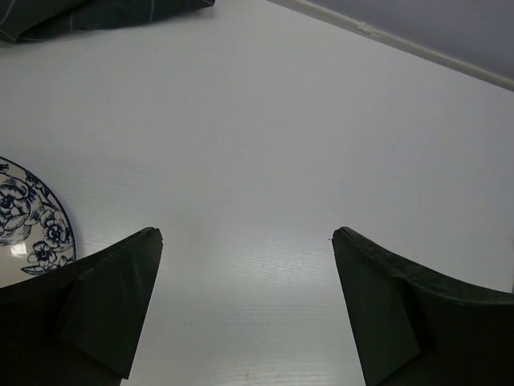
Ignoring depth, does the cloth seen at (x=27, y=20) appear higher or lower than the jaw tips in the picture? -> Higher
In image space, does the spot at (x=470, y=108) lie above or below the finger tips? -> Above
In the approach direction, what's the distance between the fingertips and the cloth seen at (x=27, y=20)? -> 10.4 in
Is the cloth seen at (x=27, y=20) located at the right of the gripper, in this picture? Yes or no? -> No
